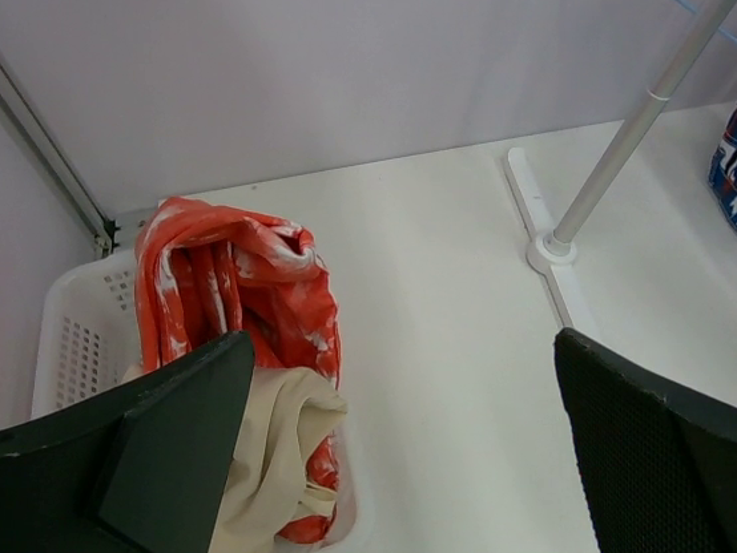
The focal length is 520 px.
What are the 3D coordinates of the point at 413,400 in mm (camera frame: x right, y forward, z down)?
(49, 563, 135)

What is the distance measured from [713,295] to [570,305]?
0.641 ft

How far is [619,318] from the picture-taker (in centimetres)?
61.0

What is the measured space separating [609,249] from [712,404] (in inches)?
25.23

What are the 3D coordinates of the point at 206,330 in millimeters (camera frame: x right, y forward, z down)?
(-137, 450, 46)

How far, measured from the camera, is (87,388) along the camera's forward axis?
53.0 cm

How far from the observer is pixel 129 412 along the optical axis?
90 millimetres

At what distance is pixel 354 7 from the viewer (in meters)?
0.58

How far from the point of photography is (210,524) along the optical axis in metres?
0.12

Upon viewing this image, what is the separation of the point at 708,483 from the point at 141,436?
0.09 m

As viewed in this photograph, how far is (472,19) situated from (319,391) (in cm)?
49.1

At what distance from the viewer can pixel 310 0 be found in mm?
567

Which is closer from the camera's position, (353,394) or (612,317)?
(353,394)

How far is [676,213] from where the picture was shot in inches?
27.63

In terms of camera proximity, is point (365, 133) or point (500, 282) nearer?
point (500, 282)

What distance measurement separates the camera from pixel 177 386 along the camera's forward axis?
105mm

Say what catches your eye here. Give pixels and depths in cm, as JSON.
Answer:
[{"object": "beige trousers", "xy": [276, 455], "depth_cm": 37.7}, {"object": "basket", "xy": [69, 342], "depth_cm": 53.2}, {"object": "orange-red trousers", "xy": [229, 282], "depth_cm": 42.6}]
